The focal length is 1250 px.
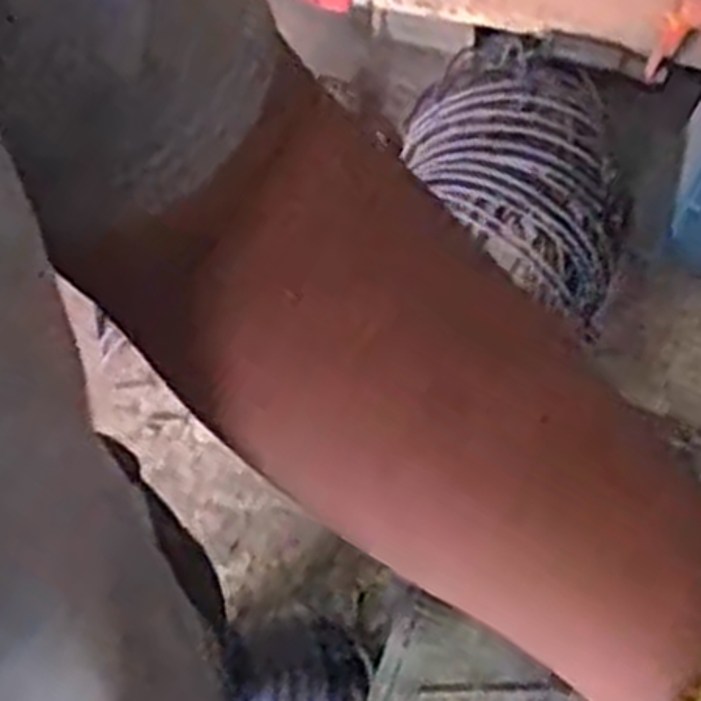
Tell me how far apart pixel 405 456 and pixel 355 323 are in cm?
3.8

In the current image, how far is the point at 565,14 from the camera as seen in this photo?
1.329 meters

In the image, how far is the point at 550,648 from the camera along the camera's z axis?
318 millimetres

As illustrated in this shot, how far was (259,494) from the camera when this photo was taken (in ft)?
4.404

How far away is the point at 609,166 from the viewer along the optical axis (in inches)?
52.26

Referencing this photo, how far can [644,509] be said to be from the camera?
31.4 centimetres

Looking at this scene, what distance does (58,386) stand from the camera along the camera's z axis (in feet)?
0.869

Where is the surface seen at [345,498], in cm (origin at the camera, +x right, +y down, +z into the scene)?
(-0.1, 4.0, 34.1)

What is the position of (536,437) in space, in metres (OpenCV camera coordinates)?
(0.049, 0.023, 0.323)

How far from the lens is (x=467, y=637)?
1.321 feet

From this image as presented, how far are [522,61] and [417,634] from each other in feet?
3.696

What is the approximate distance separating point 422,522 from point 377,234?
0.077 metres

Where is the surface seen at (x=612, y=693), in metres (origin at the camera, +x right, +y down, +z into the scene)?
(0.065, 0.084, 0.309)

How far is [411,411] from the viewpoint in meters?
0.332

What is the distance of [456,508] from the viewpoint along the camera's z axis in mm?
329
